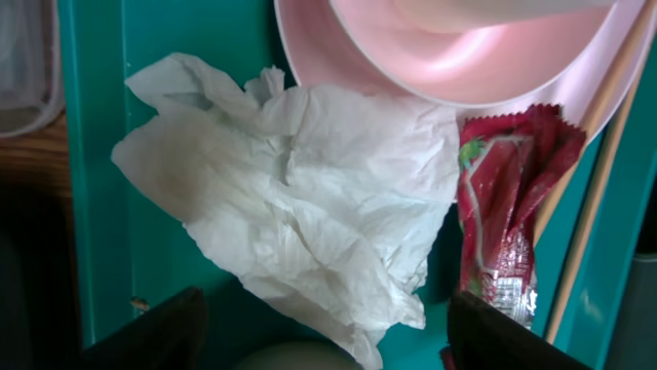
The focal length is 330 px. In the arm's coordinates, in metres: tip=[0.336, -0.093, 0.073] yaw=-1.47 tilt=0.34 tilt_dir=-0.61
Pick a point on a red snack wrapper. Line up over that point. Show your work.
Red snack wrapper: at (502, 206)
Going straight down, the gripper lands at: (300, 239)
Offset right in the image ≈ 0.085 m
Offset up in the image ≈ 0.017 m
Image right, in the arm's axes = (cos(yaw), sin(yaw)) = (cos(-1.47), sin(-1.47)) = (0.101, -0.995)
Image up, in the arm's axes = (-sin(yaw), cos(yaw)) = (0.995, 0.101)
Move = offset right × image right + offset up × image up = 0.085 × (0.101, -0.995) + 0.017 × (0.995, 0.101) = (0.026, -0.083) m
Target = tip + move = (0.336, -0.093) + (0.026, -0.083) = (0.362, -0.176) m
Distance to move = √(0.026² + (-0.083)²) = 0.087 m
Already lined up (within 0.02 m)? 0.087 ≥ 0.02, so no
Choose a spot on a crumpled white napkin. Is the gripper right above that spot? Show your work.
Crumpled white napkin: at (298, 195)
Going straight down, the gripper lands at: (300, 239)
Offset right in the image ≈ -0.001 m
Offset up in the image ≈ 0.020 m
Image right, in the arm's axes = (cos(yaw), sin(yaw)) = (cos(-1.47), sin(-1.47)) = (0.101, -0.995)
Image up, in the arm's axes = (-sin(yaw), cos(yaw)) = (0.995, 0.101)
Move = offset right × image right + offset up × image up = -0.001 × (0.101, -0.995) + 0.020 × (0.995, 0.101) = (0.020, 0.003) m
Target = tip + move = (0.336, -0.093) + (0.020, 0.003) = (0.356, -0.090) m
Distance to move = √(0.020² + 0.003²) = 0.02022 m
Lined up (within 0.02 m)? 0.02022 ≥ 0.02, so no
